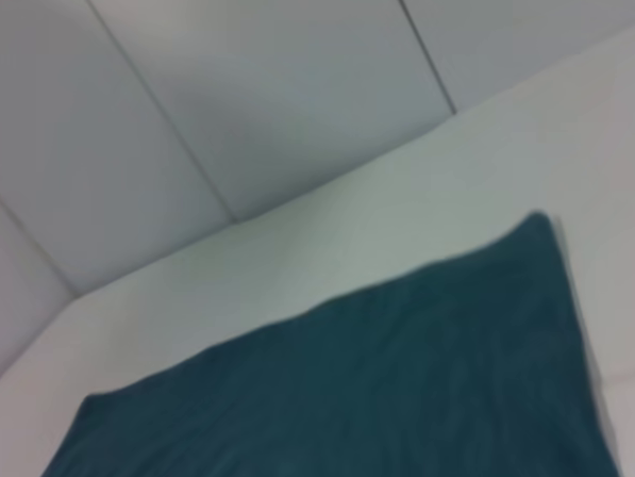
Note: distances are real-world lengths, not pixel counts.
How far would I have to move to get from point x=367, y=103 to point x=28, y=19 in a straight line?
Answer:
about 526 mm
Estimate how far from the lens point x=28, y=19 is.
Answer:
about 978 mm
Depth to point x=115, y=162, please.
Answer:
about 1058 mm
